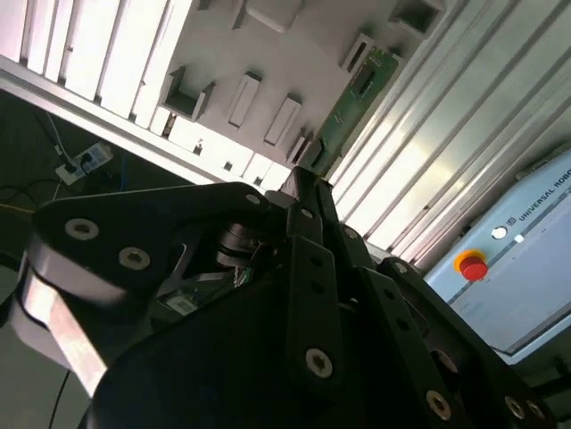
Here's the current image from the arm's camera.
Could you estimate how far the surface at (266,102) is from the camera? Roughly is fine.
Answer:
Around 37 cm
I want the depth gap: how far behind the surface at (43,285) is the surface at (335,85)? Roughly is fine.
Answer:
Around 29 cm
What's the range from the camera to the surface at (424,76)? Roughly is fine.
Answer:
Around 36 cm
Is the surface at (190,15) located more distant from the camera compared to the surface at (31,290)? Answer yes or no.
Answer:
Yes
